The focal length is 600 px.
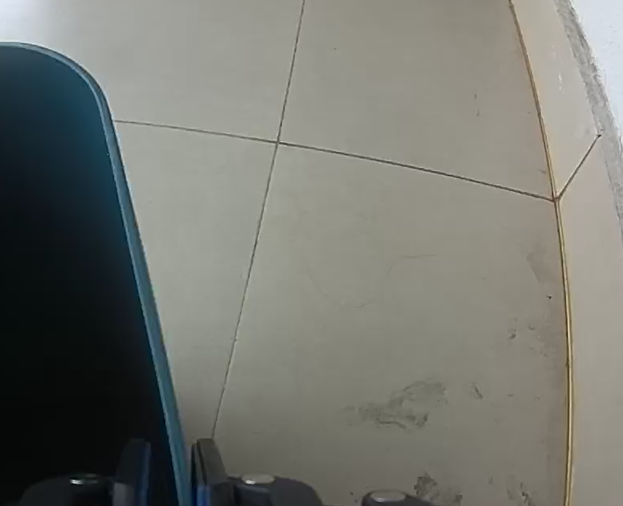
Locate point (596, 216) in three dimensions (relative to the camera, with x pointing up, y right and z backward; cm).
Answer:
(3.8, 26.3, -50.7)

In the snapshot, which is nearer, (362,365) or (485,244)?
(362,365)

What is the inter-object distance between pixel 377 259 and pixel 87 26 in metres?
0.466

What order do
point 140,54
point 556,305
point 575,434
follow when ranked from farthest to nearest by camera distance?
1. point 140,54
2. point 556,305
3. point 575,434

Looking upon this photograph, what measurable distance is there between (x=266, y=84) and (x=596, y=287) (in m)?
0.397

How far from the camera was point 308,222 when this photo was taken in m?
0.545

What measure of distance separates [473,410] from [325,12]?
52.3cm

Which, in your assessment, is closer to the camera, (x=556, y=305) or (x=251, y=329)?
(x=251, y=329)

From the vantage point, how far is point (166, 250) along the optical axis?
51.0 cm

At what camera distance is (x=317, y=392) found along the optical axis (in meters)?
0.457

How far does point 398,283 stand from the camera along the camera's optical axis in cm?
52.1

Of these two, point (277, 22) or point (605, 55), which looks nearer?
point (605, 55)

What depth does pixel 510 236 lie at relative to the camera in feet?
1.869

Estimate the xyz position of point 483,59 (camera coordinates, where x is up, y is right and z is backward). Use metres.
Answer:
(0.247, 0.228, -0.726)

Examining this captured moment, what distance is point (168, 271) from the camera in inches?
19.65

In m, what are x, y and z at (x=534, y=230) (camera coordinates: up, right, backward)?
(0.026, 0.227, -0.578)

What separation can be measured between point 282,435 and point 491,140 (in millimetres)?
400

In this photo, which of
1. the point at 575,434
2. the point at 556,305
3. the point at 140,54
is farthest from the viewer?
the point at 140,54

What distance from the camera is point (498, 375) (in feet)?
1.593

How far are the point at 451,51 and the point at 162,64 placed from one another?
0.357m

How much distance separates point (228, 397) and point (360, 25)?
50.9 cm

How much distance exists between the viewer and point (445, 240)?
555mm

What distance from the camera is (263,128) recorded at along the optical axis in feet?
1.983
